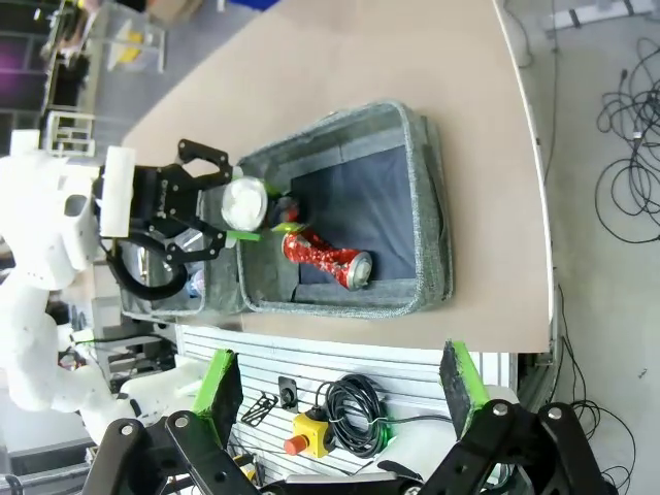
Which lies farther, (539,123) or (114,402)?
(539,123)

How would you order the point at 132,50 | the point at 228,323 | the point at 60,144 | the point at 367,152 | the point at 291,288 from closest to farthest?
1. the point at 367,152
2. the point at 291,288
3. the point at 228,323
4. the point at 132,50
5. the point at 60,144

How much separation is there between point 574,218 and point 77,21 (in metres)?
4.94

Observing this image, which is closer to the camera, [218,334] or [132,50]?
[218,334]

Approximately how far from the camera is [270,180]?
57.0cm

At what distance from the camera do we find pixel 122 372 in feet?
7.92

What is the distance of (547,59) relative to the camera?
1.00 m

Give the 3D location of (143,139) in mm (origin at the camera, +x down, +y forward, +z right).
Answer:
(-341, 982, -555)

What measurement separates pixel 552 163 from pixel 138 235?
3.859 ft

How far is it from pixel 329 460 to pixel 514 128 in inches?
28.64

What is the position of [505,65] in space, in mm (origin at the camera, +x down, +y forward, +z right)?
(-209, 345, 194)

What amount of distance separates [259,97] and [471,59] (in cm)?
38.6

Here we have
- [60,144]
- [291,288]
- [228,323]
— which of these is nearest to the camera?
[291,288]

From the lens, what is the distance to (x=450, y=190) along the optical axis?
0.40 meters

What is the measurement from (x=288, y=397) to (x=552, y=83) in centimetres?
124.5

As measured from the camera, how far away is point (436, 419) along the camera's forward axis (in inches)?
21.48

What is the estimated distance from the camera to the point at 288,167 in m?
0.55

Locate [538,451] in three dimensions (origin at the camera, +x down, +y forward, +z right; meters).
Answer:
(0.061, 0.092, 0.064)

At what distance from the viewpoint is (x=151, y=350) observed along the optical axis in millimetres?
2504

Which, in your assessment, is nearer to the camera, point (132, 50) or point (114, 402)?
point (114, 402)

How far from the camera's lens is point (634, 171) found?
0.86 meters

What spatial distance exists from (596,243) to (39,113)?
6438mm

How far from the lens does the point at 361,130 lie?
0.44 meters
